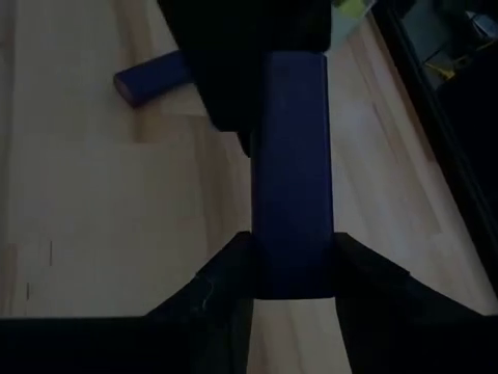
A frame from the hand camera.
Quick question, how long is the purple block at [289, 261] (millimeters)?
73 mm
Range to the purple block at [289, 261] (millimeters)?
96 mm
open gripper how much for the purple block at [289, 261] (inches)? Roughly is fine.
1 in
